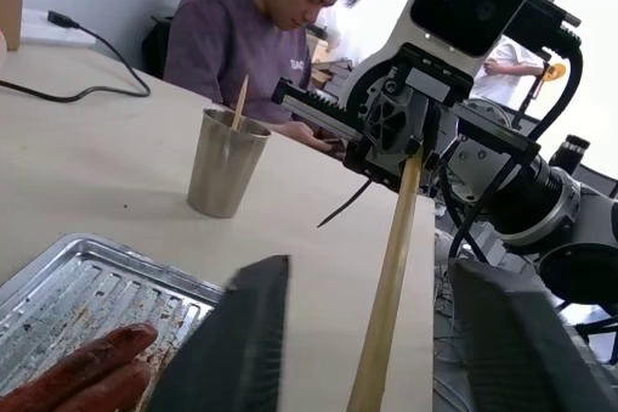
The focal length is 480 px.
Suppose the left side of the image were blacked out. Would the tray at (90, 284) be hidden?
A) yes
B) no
A
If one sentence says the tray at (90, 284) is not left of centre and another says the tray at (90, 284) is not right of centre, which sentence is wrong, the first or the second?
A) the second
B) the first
B
